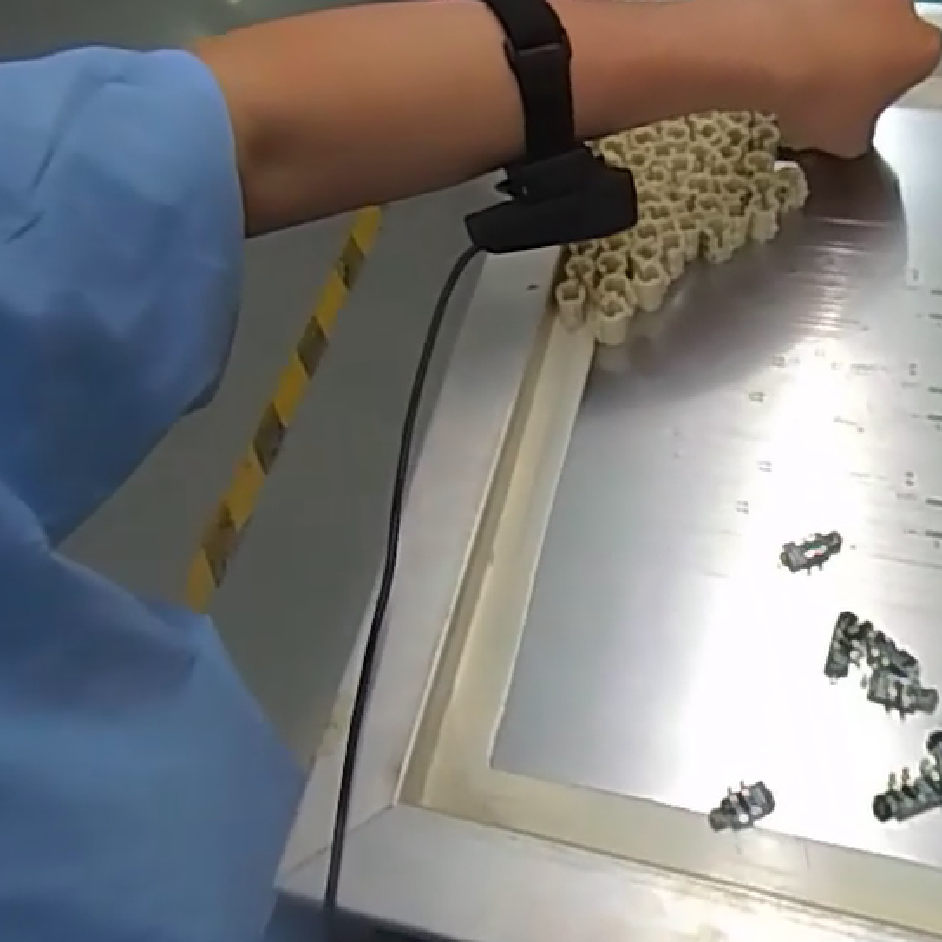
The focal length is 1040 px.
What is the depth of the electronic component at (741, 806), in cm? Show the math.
Edge pixels: (711, 828), (770, 789)
Actual size ≈ 2.5 cm
Size in the image = √((770 - 711)² + (828 - 789)²) = 71 px
Distance = focal length × actual size / size in the image = 1040 × 2.5 / 71 = 36.6 cm
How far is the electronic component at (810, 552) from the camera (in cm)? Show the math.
Edge pixels: (779, 563), (842, 542)
Actual size ≈ 2.8 cm
Size in the image = √((842 - 779)² + (563 - 542)²) = 66 px
Distance = focal length × actual size / size in the image = 1040 × 2.8 / 66 = 44.1 cm
